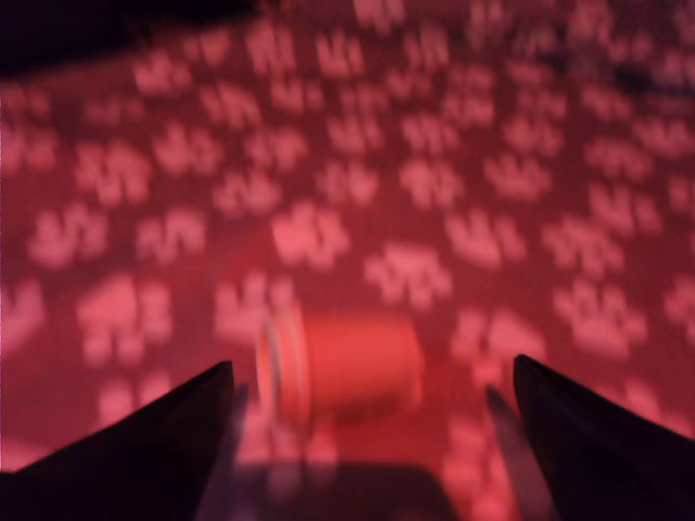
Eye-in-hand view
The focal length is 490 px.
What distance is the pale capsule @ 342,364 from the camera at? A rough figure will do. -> 13 cm
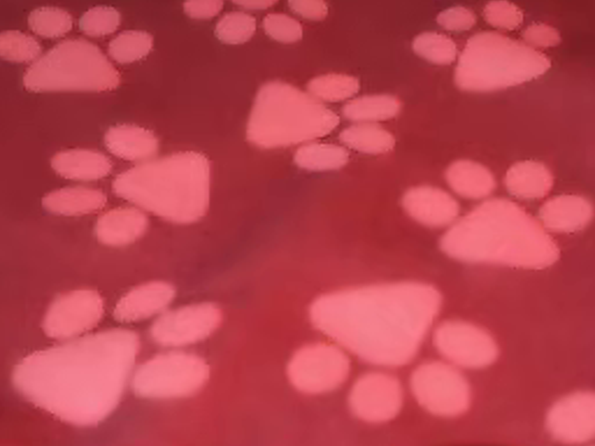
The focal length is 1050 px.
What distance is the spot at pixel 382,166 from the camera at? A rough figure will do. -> 20 cm
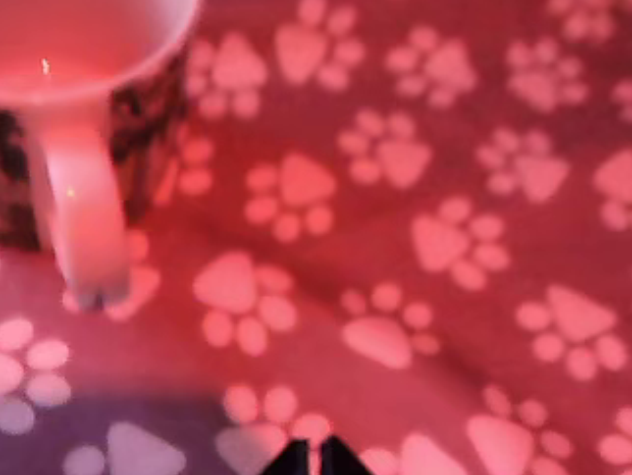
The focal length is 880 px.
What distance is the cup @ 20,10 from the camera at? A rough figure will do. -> 26 cm
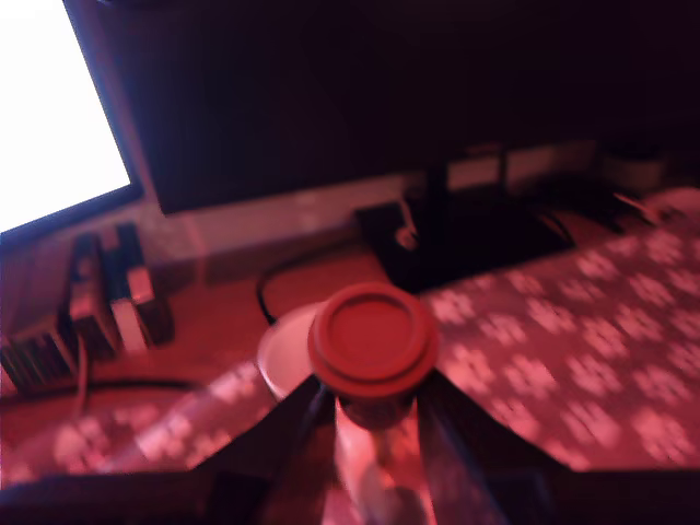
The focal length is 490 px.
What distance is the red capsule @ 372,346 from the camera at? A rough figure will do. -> 10 cm
